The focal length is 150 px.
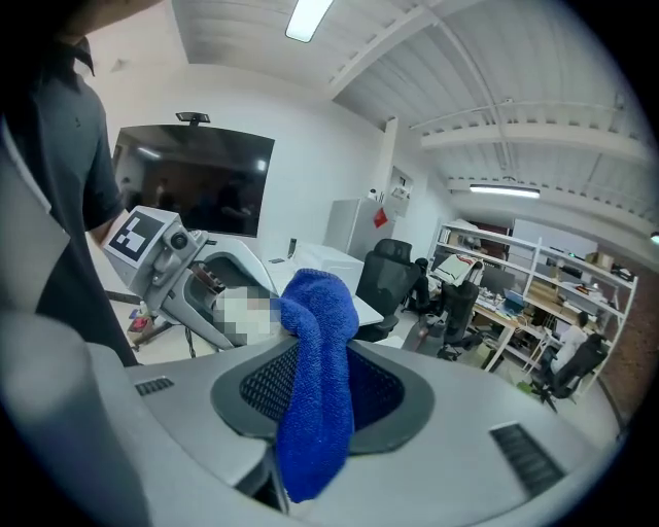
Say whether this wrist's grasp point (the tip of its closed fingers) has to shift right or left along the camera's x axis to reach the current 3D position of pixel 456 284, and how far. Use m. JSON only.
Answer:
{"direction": "right", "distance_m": 1.139}

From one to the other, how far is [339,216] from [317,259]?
86.8 centimetres

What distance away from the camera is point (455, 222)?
9.156ft

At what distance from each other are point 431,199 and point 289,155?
266.6cm

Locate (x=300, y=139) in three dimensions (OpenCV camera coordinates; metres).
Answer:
(-0.266, -1.290, 1.388)

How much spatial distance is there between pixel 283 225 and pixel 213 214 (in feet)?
2.617

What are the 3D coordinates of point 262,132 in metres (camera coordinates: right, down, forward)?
(-0.626, -1.281, 1.217)

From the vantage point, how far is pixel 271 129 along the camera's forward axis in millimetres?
1240

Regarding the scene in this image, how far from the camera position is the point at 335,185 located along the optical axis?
67.51 inches

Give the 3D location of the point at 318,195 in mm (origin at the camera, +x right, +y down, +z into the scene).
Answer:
(-76, -748, 1670)

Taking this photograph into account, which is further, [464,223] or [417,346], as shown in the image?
[464,223]

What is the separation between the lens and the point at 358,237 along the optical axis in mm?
1390

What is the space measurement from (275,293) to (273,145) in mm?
1142

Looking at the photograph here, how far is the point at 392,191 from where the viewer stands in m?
1.821

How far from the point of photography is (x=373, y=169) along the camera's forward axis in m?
1.850

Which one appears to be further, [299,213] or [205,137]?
[299,213]

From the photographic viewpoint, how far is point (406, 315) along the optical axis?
2.523 metres

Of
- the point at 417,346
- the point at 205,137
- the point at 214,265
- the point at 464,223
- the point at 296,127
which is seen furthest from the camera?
the point at 464,223

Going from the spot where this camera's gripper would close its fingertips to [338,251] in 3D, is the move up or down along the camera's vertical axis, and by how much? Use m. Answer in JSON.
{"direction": "up", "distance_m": 0.130}

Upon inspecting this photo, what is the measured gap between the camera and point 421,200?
2113mm

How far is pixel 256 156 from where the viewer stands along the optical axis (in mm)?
870

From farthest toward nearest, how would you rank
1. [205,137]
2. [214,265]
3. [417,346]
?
[205,137], [417,346], [214,265]

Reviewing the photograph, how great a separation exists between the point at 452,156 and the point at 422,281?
7.157 feet

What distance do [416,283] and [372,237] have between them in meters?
1.330

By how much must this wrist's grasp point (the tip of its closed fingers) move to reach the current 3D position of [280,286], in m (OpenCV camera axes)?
(-0.279, 0.107, 0.862)

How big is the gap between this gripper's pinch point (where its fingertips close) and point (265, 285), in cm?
7.1

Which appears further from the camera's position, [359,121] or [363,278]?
[359,121]
